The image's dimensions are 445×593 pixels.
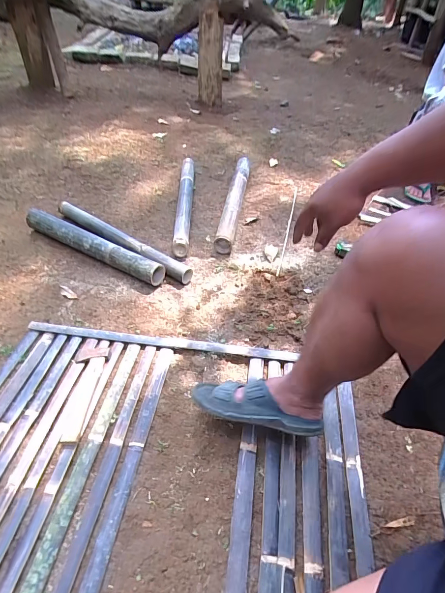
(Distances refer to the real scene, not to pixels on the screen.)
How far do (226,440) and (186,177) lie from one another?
120.5 centimetres

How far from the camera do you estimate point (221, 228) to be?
1.303 metres

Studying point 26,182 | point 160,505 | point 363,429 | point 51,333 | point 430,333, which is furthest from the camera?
point 26,182

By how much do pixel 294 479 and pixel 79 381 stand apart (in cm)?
56.2

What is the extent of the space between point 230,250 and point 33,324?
0.686 metres

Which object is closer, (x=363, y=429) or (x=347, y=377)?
(x=347, y=377)

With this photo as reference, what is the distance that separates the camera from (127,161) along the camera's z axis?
5.917ft

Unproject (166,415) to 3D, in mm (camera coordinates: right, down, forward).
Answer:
(-131, 284, 772)

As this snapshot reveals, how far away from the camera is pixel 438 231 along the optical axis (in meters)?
0.371

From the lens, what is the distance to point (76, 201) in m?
1.538

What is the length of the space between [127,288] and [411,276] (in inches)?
35.61

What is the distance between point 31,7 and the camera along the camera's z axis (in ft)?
7.405

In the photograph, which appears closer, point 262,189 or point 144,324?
point 144,324

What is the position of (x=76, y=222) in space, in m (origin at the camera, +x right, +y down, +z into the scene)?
(-0.566, -0.271, 1.386)

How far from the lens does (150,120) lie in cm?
230.2

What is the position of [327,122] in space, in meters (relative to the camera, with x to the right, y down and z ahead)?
(0.666, -1.078, 2.403)

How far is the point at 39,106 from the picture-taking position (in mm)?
2259

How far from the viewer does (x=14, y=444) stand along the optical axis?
26.79 inches

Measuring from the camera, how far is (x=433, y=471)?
69.8 cm

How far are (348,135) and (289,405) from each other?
6.719 feet

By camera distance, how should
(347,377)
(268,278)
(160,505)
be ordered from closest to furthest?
1. (347,377)
2. (160,505)
3. (268,278)

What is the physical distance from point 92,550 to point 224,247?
99.4 cm

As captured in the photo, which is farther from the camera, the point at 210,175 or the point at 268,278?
the point at 210,175
